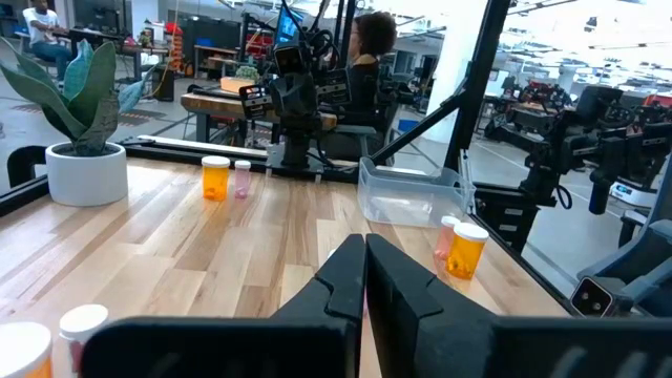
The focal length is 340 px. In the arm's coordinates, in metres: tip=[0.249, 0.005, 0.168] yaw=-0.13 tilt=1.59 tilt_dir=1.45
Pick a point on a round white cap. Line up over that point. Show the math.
Round white cap: at (26, 335)
Going straight down, the gripper lands: below the picture
Gap right in the picture ~ -0.190 m
Gap up in the picture ~ 0.072 m
Picture right, in the arm's axes = (cos(yaw), sin(yaw)) = (cos(-0.13), sin(-0.13)) = (0.992, -0.130)
Picture up, in the arm's axes = (-sin(yaw), cos(yaw)) = (0.130, 0.992)
Move = gap right * picture right + gap up * picture up = -0.190 * (0.992, -0.130) + 0.072 * (0.130, 0.992) = (-0.179, 0.096) m
New position = tip + move = (0.249, 0.005) + (-0.179, 0.096) = (0.070, 0.101) m
Distance to move = sqrt((-0.179)**2 + 0.096**2) = 0.203 m
Already lined up (within 0.02 m)? 0.203 >= 0.02, so no
